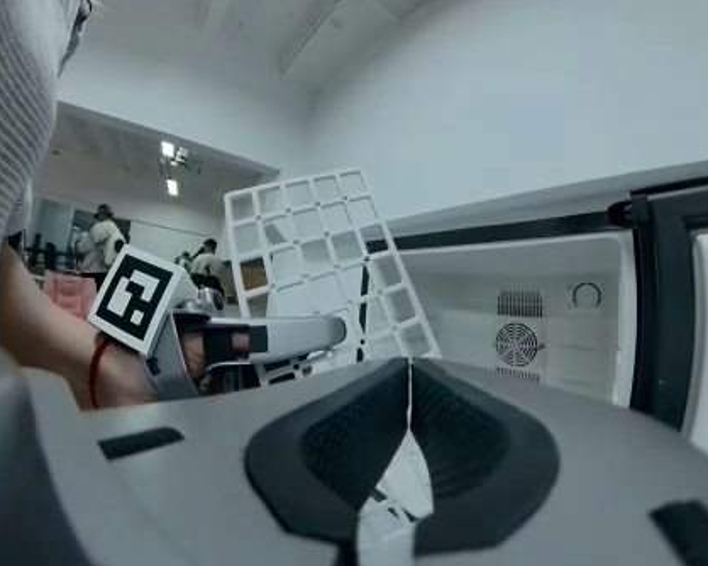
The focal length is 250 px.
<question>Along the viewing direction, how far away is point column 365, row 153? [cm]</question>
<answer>approx. 146 cm</answer>
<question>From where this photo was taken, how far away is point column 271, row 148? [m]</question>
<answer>approx. 2.16 m</answer>
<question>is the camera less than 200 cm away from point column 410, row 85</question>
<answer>yes</answer>
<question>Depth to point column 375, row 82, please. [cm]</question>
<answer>approx. 144 cm</answer>
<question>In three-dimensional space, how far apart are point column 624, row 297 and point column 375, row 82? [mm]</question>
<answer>approx. 1915 mm</answer>
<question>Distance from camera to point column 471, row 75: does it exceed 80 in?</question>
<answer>no</answer>
